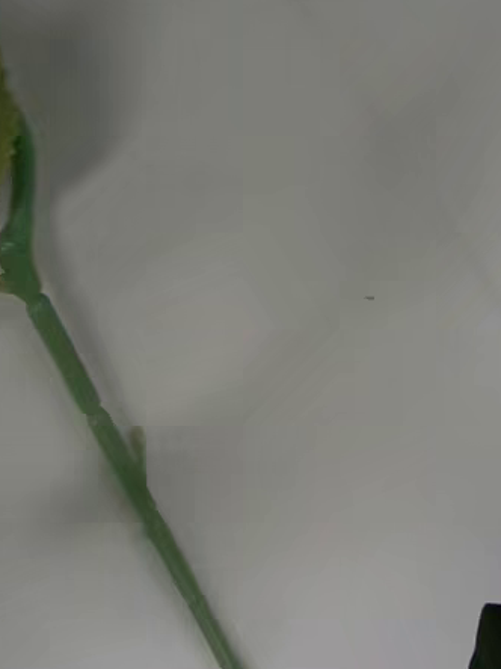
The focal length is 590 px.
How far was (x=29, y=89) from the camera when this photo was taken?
0.114m

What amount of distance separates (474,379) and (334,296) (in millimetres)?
53

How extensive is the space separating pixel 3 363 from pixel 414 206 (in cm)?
10.5

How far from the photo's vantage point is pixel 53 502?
149 millimetres

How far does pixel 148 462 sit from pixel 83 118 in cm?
8.5

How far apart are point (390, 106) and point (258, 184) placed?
35 mm

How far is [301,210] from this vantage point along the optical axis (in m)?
0.140

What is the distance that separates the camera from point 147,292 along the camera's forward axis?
13.6 centimetres

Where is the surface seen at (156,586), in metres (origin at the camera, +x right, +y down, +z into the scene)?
(-0.027, 0.072, 0.168)

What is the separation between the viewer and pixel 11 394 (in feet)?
0.445

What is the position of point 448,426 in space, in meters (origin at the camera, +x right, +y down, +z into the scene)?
(0.058, 0.027, 0.177)

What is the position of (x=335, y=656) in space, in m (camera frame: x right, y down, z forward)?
(0.028, 0.108, 0.200)

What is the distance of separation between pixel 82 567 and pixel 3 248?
0.293 feet

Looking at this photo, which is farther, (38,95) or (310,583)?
(310,583)

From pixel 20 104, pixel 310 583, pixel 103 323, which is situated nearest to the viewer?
pixel 20 104

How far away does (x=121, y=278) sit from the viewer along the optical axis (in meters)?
0.133

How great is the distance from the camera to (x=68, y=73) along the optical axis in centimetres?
11.5

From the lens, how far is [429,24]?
0.133 m

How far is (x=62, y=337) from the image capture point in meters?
0.134

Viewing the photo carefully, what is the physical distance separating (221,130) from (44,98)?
3.7cm

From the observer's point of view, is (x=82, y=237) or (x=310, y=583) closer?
(x=82, y=237)

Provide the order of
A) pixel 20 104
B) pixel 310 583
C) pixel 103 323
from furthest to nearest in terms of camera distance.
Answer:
pixel 310 583
pixel 103 323
pixel 20 104

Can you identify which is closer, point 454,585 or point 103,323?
point 103,323
